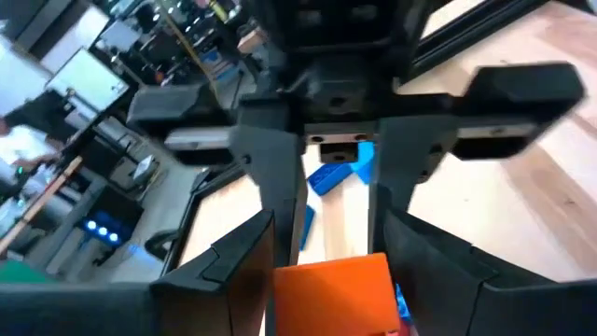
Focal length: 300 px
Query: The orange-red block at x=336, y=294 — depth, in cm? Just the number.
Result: 8.8
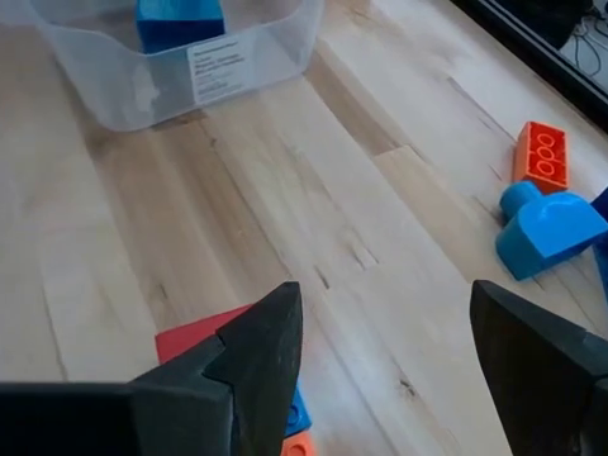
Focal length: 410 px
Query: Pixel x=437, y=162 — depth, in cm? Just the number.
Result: 31.1
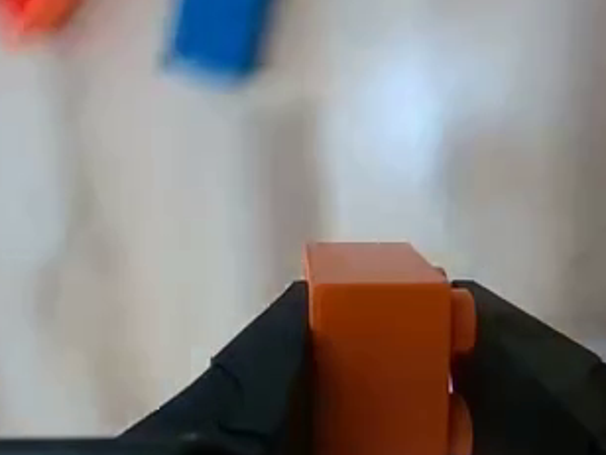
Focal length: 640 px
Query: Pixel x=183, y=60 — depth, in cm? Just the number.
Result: 25.0
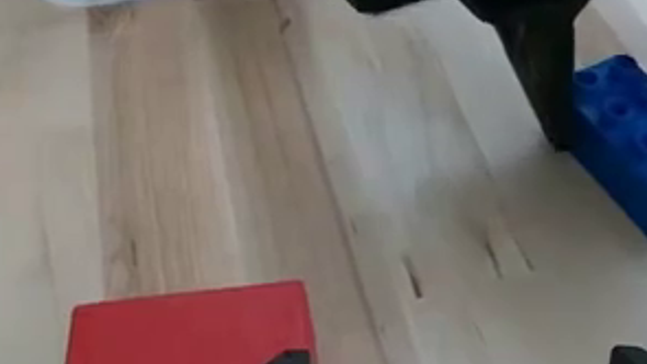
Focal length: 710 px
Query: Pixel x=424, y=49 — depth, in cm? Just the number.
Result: 28.5
